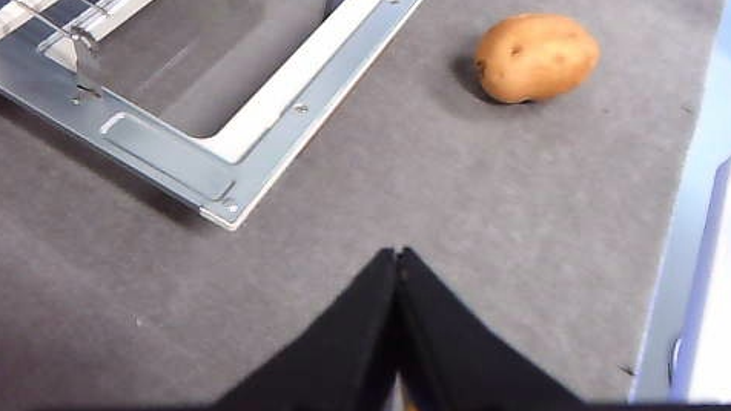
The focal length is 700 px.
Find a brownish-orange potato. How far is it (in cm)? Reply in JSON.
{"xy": [535, 54], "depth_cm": 47.7}
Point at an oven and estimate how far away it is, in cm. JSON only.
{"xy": [188, 37], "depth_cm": 46.4}
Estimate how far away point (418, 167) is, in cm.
45.4
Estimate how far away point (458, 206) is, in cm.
44.4
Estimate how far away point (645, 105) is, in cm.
55.7
